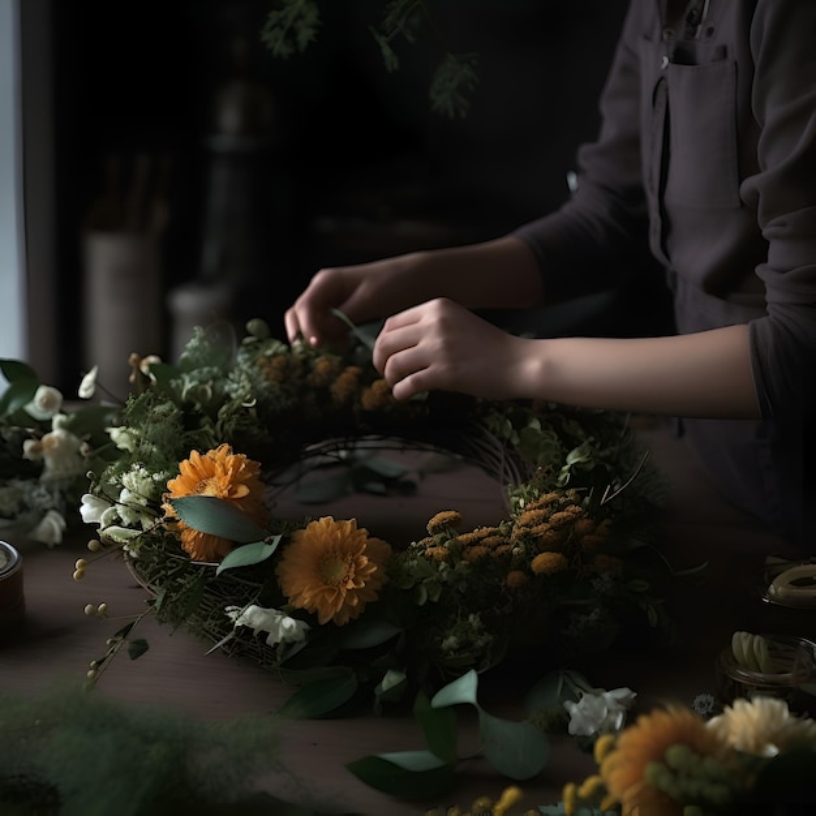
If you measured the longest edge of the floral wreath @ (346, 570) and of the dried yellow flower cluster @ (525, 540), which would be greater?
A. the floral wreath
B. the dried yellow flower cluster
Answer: A. the floral wreath
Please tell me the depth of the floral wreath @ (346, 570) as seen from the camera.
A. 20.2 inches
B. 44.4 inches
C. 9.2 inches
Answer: B. 44.4 inches
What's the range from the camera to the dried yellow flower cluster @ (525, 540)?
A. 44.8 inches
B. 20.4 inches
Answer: A. 44.8 inches
